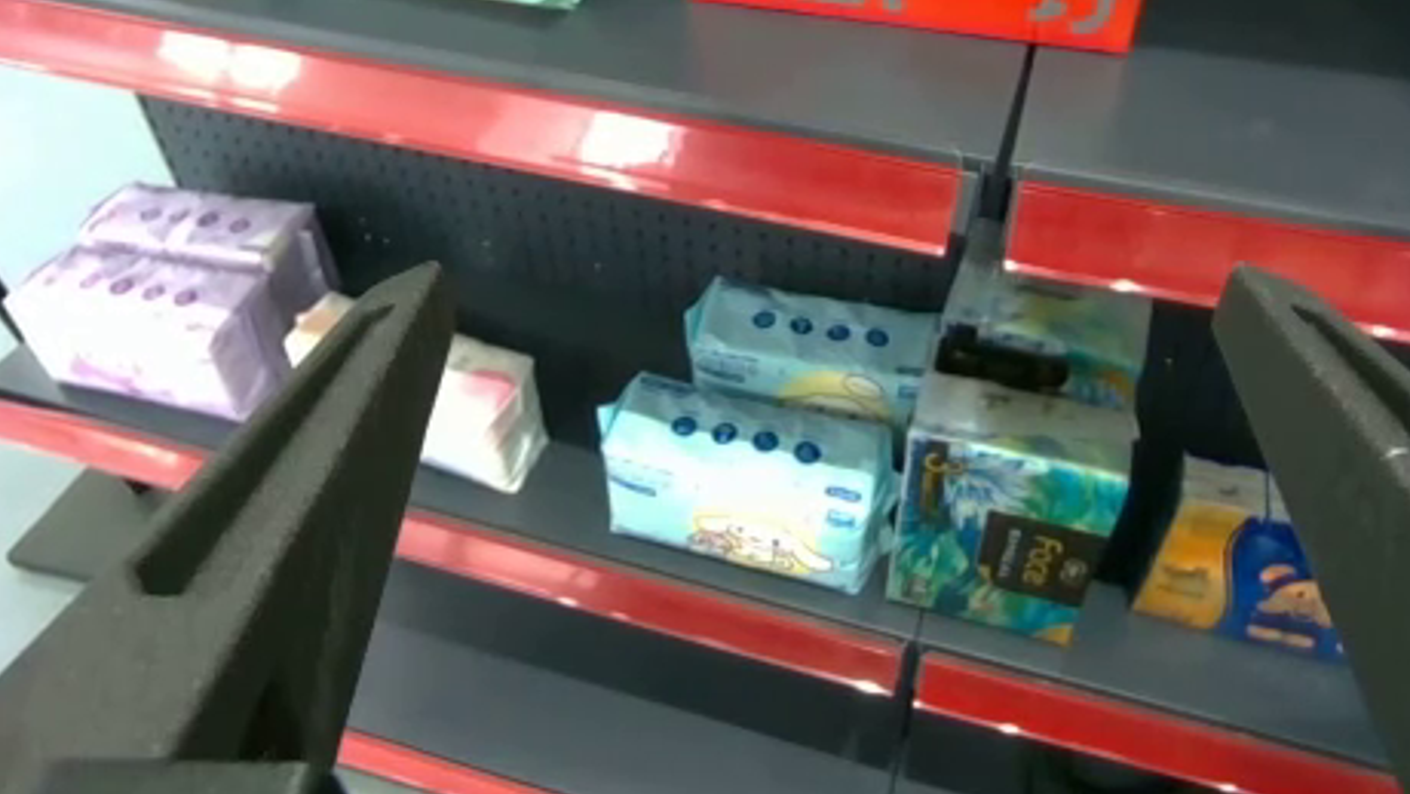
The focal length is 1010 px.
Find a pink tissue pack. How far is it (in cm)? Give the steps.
Position in the image: (148, 326)
Edge pixels: (138, 395), (158, 259)
Apparent span = sqrt((158 - 138)**2 + (395 - 259)**2) = 137 px
True span ~ 11.1 cm
Depth = focal length * true span / apparent span = 1010 * 11.1 / 137 = 81.8 cm
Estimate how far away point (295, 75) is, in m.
0.498
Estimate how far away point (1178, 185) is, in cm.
42.2
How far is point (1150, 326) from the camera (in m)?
0.737
